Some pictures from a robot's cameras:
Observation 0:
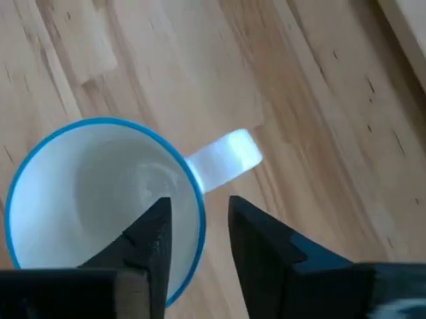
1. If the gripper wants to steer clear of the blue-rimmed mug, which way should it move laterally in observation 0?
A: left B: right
B
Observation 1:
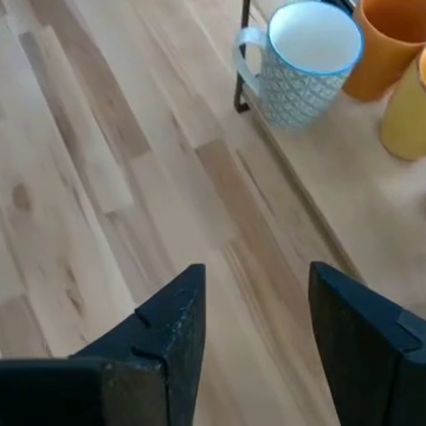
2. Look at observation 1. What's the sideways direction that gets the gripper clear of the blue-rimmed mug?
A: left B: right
A
